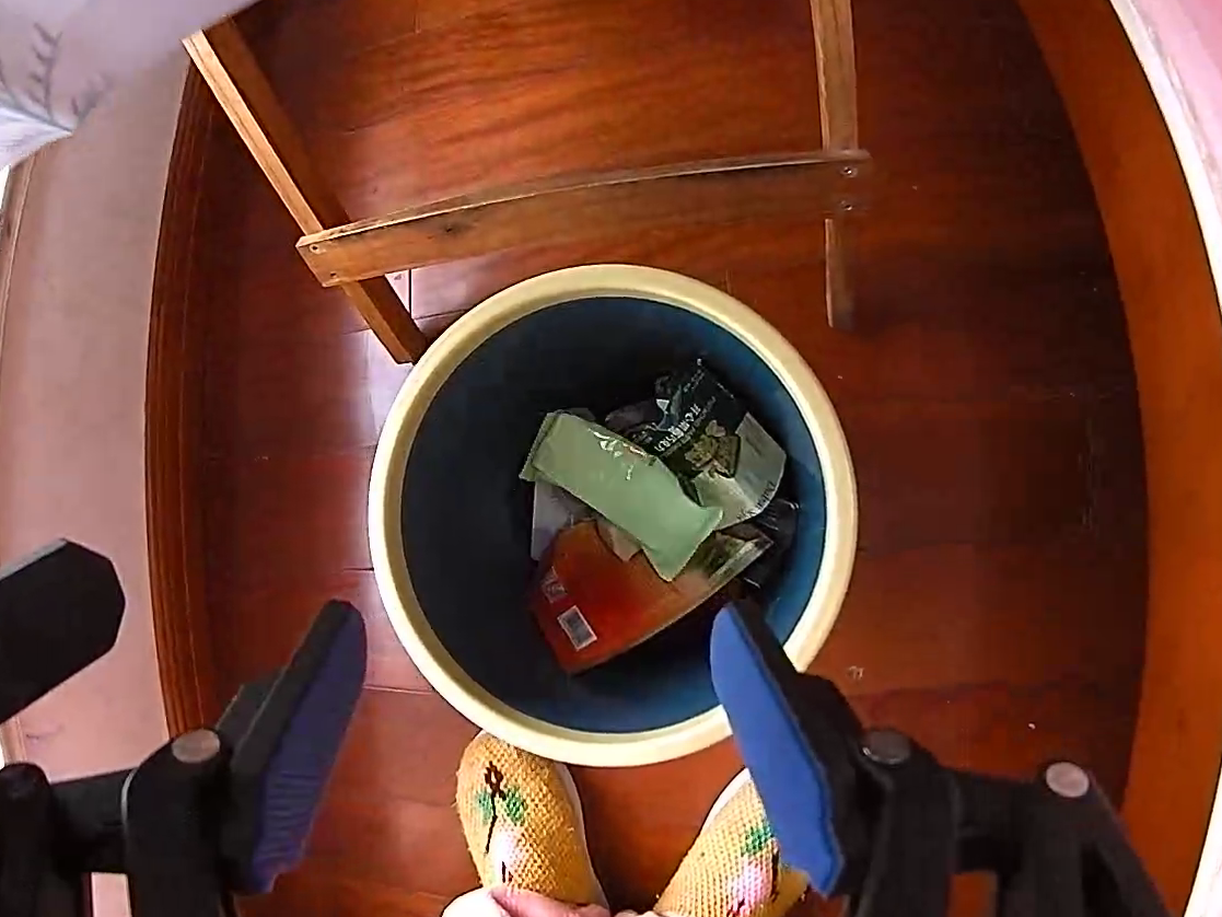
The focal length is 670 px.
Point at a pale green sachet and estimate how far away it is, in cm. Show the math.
Pixel: (630, 486)
Endpoints: (539, 431), (698, 545)
Size in pixels = √((698 − 539)² + (545 − 431)²) = 196 px
Real size ≈ 12.4 cm
Distance = focal length × real size / size in pixels = 670 × 12.4 / 196 = 42.4 cm
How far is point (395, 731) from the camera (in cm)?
62.5
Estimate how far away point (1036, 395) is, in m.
0.441
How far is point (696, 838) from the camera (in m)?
0.512
